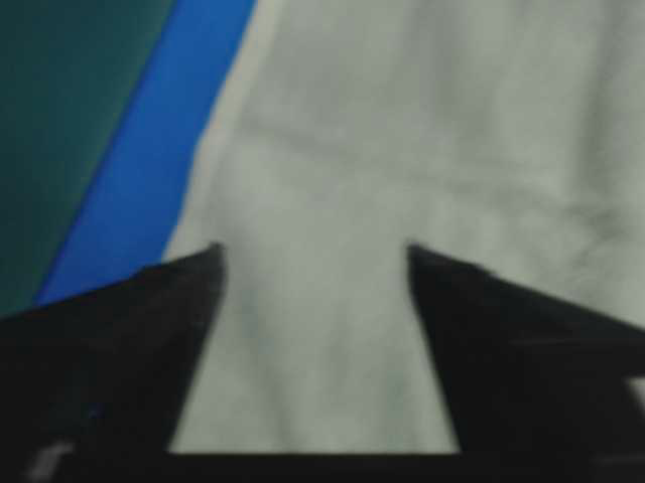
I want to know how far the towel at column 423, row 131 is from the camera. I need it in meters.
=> 0.33
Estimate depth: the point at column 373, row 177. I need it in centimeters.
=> 33
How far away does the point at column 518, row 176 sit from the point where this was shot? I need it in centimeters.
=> 31
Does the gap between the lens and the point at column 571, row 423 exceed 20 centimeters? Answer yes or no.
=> no
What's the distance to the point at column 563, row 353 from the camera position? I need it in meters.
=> 0.09
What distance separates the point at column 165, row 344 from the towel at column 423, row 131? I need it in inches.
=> 9
